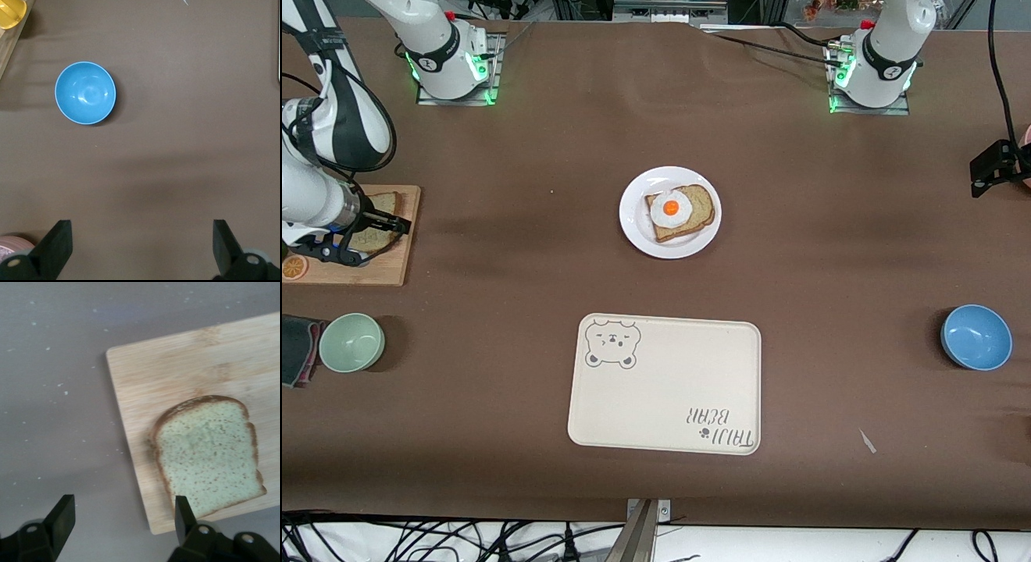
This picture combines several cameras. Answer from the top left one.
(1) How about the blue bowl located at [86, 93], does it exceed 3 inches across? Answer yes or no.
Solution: yes
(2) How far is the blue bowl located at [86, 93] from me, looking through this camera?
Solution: approx. 55.4 centimeters
